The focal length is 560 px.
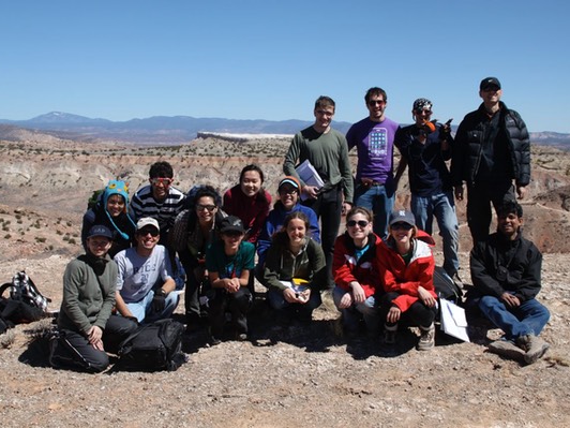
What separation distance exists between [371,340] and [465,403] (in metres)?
1.38

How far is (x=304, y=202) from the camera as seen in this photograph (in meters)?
6.10

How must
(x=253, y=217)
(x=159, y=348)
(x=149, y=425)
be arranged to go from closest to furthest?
(x=149, y=425)
(x=159, y=348)
(x=253, y=217)

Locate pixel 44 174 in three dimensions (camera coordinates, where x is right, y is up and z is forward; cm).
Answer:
(-2256, 372, 5313)

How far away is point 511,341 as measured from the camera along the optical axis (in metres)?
5.18

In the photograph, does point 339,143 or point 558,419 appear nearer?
point 558,419

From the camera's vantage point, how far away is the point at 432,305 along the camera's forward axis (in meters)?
5.06

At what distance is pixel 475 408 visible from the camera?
4262mm

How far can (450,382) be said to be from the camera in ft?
15.4

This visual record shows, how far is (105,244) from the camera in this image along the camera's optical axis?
4965 mm

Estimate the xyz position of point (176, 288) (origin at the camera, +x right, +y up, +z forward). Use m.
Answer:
(-1.09, -0.74, 5.64)

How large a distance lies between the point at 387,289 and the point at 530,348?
1354mm

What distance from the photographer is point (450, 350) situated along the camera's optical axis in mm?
5315

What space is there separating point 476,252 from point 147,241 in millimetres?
3174

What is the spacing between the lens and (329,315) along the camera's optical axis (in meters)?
6.31

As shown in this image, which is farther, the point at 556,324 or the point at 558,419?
the point at 556,324

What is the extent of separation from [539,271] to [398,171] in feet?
6.78

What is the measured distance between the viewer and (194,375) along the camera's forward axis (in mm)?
4918

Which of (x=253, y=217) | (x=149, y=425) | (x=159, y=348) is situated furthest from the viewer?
(x=253, y=217)

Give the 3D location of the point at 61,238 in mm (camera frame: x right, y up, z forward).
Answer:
(-9165, -1012, 23226)

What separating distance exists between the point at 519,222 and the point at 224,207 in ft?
9.54

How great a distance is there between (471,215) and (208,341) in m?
3.21

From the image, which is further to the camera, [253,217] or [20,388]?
[253,217]
